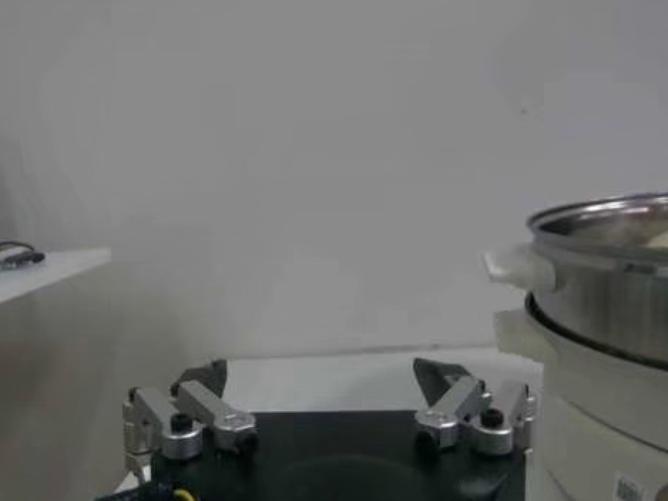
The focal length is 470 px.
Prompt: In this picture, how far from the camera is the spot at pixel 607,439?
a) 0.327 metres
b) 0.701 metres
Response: a

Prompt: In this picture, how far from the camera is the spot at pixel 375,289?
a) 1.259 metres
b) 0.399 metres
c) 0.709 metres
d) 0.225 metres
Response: c

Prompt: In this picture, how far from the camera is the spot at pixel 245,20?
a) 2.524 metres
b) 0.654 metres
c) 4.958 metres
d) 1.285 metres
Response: b

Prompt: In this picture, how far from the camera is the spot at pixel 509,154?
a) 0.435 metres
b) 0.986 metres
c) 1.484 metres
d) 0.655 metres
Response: d

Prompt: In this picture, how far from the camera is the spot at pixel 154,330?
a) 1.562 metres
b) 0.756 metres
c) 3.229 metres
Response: b

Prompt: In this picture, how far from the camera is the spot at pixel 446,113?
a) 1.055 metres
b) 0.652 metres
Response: b

